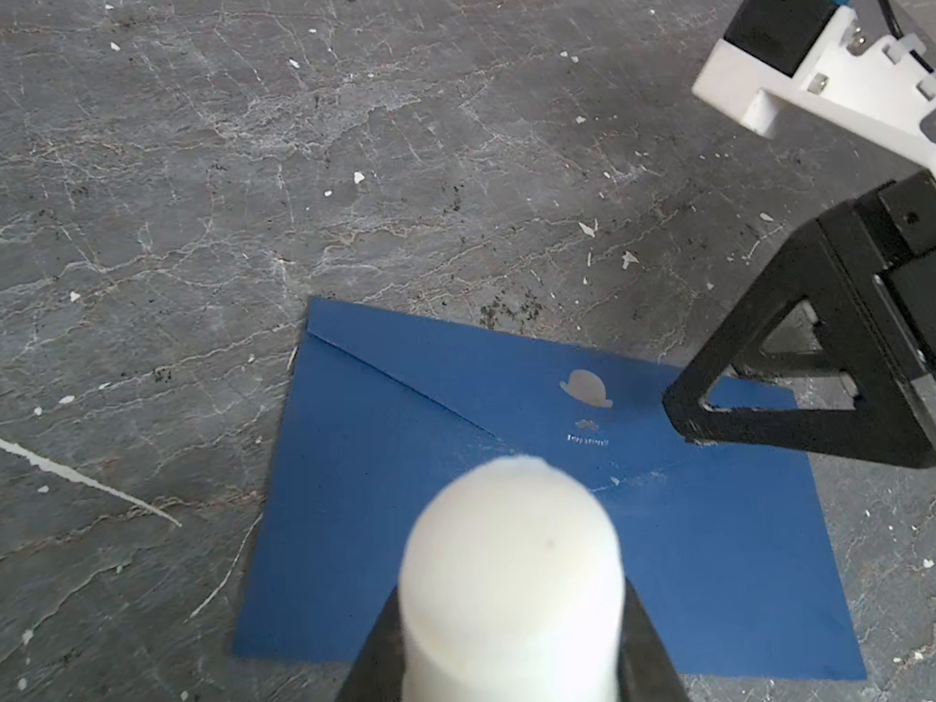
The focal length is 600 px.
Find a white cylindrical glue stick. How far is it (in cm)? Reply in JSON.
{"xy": [511, 564], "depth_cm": 6.1}
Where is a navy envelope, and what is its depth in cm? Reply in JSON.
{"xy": [416, 399], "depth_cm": 22.1}
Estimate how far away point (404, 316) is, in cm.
23.7
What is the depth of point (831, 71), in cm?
20.2
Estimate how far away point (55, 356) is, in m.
0.189
